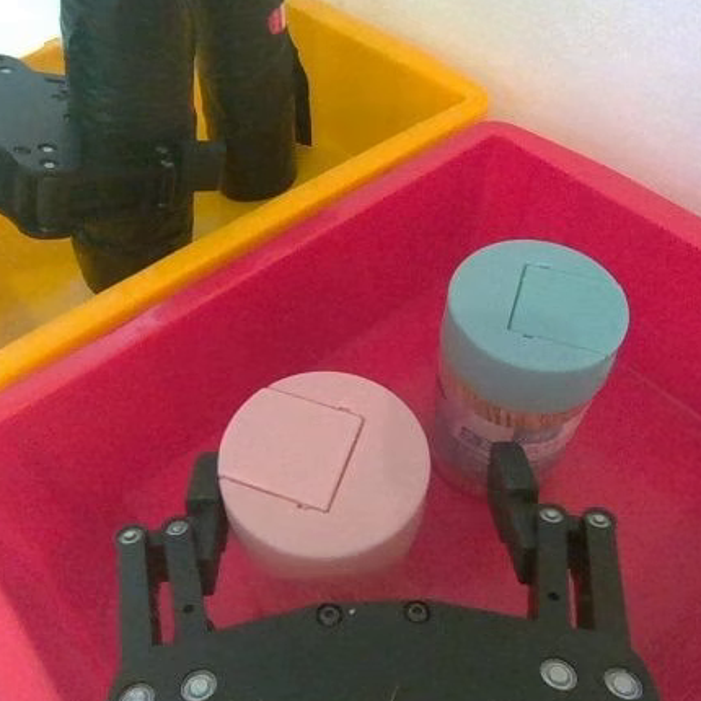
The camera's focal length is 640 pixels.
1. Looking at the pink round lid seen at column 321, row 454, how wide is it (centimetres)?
Around 4.9 centimetres across.
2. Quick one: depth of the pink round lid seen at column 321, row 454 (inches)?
About 6.1 inches from the camera.
